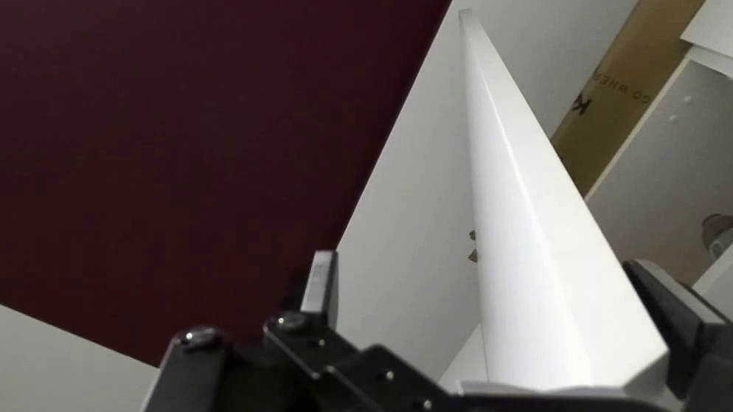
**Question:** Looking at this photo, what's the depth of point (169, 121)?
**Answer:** roughly 1497 millimetres

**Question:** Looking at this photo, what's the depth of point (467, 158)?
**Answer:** roughly 1306 millimetres

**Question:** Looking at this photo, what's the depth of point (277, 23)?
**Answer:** roughly 1324 millimetres

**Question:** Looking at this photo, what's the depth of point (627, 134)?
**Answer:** roughly 833 millimetres

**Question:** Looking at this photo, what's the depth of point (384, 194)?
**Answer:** roughly 1401 millimetres

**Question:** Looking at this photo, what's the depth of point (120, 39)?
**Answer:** roughly 1412 millimetres

